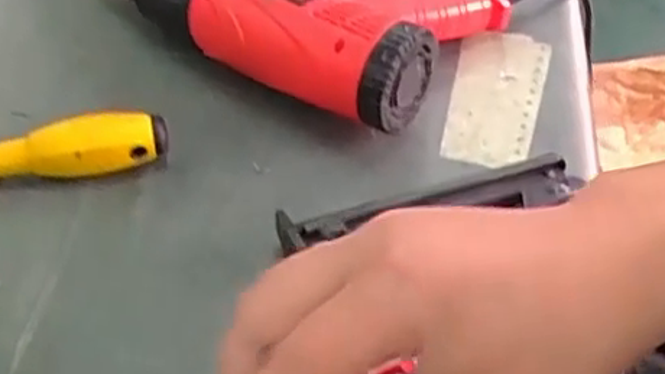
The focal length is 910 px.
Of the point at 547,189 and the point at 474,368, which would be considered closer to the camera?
the point at 474,368

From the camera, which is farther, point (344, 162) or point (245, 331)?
point (344, 162)

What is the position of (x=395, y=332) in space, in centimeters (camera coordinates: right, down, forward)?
(1.8, 4.2, 26.4)

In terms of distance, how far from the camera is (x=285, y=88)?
1.936ft

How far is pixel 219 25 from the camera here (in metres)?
0.589

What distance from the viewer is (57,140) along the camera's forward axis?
1.742ft

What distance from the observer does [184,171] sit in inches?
22.66

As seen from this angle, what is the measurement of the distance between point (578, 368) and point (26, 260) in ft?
1.090

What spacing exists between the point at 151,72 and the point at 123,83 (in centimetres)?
2.0

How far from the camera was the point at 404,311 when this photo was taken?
0.264m

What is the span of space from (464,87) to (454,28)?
0.046 metres

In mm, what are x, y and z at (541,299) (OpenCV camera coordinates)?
(63, 34, 274)

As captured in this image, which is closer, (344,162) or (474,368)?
(474,368)

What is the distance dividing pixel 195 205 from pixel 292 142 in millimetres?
75

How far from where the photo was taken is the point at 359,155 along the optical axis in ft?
1.867

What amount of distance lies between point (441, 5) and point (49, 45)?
0.284 m

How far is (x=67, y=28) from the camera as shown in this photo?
2.223ft

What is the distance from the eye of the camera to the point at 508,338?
0.267 metres

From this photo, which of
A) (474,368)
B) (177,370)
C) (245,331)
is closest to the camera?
(474,368)

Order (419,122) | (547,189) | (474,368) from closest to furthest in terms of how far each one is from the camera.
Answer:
(474,368), (547,189), (419,122)

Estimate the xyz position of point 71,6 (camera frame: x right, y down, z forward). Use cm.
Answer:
(-19.9, -13.8, 69.2)

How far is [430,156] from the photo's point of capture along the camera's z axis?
58.4cm

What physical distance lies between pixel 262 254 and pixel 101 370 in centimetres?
11.1
